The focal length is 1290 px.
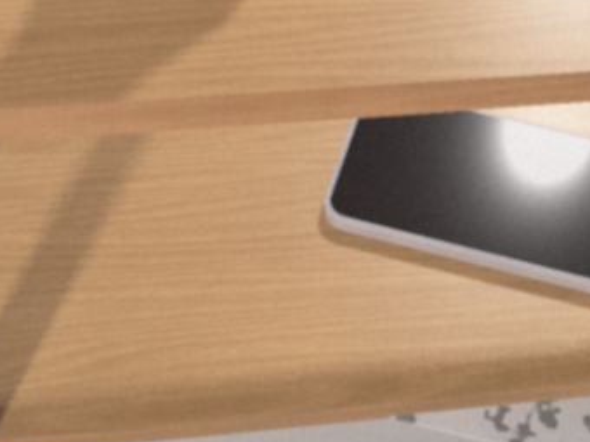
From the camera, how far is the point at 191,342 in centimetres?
48.8

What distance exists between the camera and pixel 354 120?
543mm

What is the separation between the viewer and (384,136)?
53.8 centimetres

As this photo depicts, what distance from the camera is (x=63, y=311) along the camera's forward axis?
495mm

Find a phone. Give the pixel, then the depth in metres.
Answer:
(528, 203), 0.519 metres
